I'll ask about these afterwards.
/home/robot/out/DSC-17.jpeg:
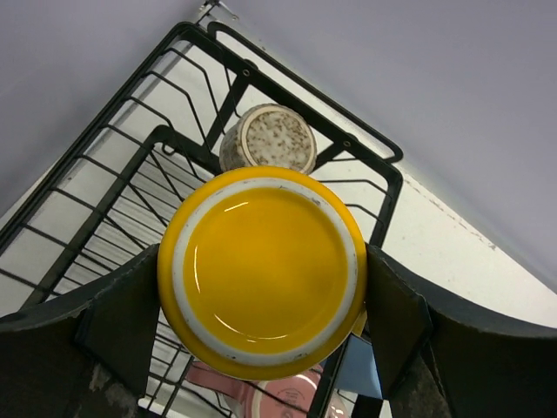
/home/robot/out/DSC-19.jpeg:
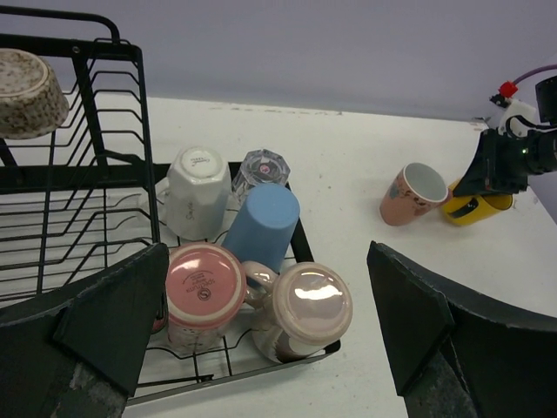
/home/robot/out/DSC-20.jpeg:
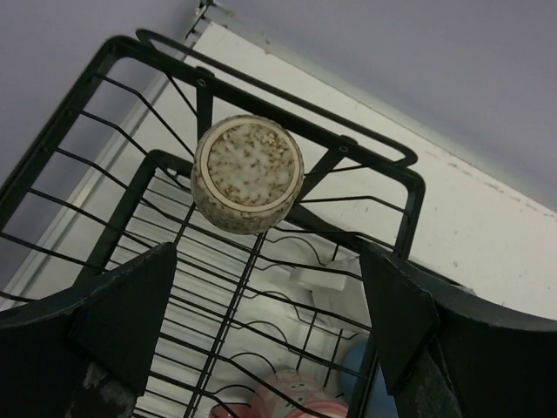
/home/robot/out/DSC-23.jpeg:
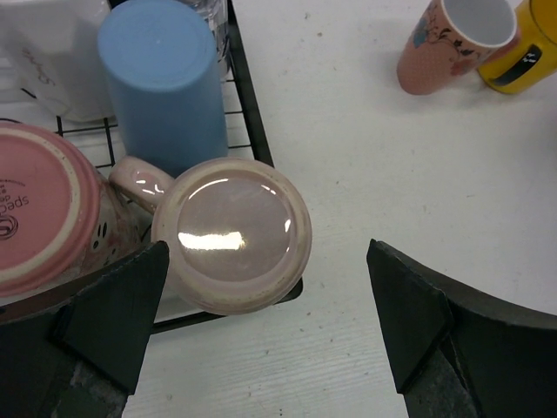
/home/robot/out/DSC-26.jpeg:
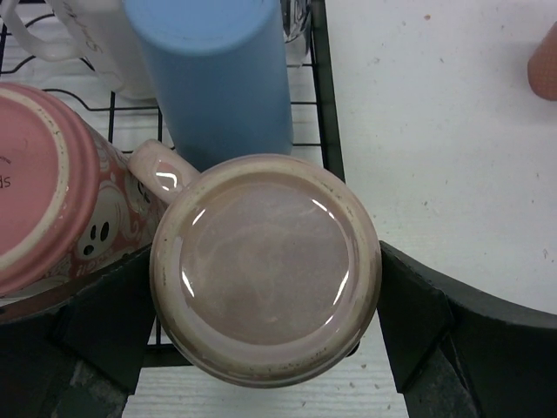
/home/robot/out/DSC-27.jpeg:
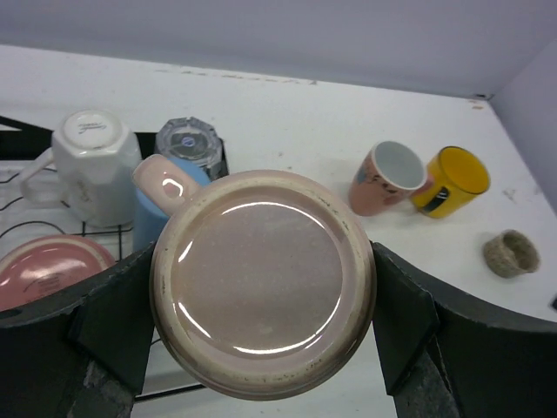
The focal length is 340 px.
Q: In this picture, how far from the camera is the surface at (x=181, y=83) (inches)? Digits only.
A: 21.5
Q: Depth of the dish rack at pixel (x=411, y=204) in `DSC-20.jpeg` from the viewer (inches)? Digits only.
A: 8.0
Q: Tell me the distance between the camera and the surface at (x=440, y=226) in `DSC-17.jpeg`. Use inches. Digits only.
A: 24.2
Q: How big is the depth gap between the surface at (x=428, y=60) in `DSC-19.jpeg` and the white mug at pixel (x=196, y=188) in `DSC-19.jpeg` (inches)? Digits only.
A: 13.1
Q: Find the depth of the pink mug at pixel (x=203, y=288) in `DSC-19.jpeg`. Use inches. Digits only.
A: 12.3
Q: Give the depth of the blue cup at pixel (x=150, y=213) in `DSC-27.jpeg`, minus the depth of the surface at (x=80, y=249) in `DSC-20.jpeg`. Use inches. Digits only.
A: -4.7
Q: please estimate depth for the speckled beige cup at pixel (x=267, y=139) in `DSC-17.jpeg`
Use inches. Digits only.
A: 9.8
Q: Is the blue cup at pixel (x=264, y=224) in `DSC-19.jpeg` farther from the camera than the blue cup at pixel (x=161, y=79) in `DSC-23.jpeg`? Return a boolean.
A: true
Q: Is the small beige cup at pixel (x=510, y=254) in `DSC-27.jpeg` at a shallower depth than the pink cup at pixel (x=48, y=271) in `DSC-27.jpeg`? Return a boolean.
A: false
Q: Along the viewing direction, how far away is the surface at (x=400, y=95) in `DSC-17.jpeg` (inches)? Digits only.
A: 20.5
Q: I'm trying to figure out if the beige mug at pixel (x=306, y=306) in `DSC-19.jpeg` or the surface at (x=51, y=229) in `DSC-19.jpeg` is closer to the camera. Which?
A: beige mug at pixel (x=306, y=306) in `DSC-19.jpeg`
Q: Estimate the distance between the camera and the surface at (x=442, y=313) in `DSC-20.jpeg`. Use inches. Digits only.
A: 2.9
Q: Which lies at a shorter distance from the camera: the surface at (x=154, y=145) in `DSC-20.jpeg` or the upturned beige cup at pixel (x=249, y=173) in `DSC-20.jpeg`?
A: upturned beige cup at pixel (x=249, y=173) in `DSC-20.jpeg`
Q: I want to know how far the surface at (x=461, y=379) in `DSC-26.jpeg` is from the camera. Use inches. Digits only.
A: 2.9
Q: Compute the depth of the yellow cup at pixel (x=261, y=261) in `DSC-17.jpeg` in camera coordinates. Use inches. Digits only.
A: 4.9
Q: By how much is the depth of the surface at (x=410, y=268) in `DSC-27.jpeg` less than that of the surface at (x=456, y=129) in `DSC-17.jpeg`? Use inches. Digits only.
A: 16.3
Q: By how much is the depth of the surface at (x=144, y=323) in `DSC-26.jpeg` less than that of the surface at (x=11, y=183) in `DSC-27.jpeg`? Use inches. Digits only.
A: 9.9
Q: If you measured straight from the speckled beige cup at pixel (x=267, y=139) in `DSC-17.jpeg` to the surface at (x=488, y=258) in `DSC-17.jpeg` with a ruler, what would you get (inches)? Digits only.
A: 23.1
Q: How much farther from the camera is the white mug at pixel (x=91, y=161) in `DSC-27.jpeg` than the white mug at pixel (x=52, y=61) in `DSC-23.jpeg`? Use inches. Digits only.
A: 2.9
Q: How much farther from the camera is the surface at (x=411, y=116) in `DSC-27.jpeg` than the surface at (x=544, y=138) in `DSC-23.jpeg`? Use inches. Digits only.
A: 9.7
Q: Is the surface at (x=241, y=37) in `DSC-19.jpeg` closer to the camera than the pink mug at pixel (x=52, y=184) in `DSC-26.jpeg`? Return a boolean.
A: false
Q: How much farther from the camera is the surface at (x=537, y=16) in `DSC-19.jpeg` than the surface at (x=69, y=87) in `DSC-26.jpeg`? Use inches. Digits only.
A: 15.6
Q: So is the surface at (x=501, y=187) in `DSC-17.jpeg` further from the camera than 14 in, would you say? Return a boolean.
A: true
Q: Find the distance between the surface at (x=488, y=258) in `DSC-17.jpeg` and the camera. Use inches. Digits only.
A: 25.5
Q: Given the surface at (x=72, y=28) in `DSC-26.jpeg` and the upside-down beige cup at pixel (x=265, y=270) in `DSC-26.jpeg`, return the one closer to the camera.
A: upside-down beige cup at pixel (x=265, y=270) in `DSC-26.jpeg`
